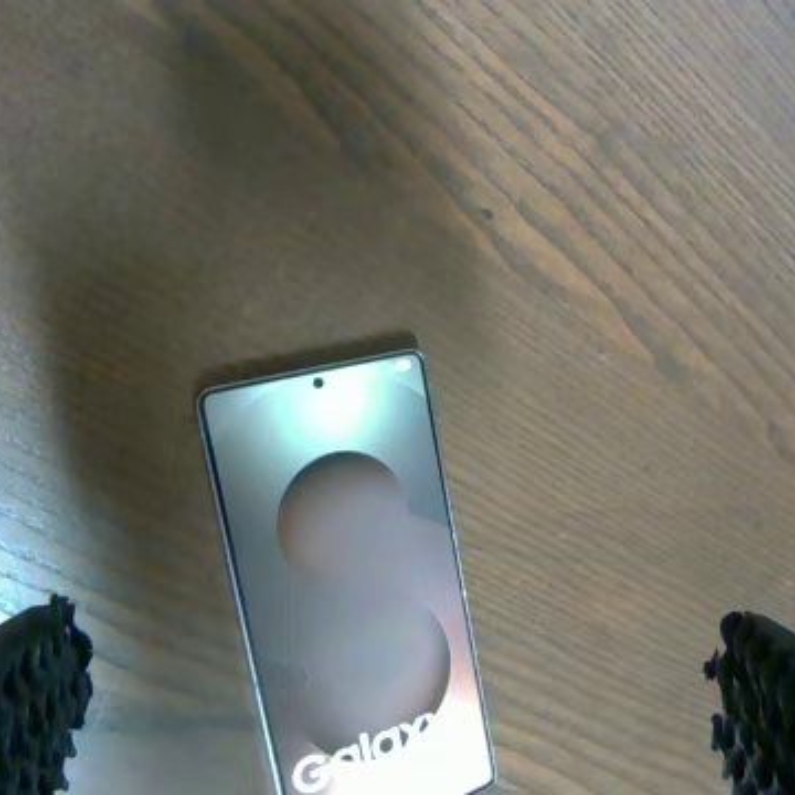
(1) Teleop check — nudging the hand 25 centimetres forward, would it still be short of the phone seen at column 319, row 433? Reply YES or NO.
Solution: NO
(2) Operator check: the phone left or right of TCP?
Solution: Left
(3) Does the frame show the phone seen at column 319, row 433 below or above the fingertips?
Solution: Above
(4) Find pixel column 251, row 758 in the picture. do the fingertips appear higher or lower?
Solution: Higher
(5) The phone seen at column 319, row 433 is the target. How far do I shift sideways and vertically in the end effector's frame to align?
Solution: Left: 3.1 centimetres, down: 4.0 centimetres
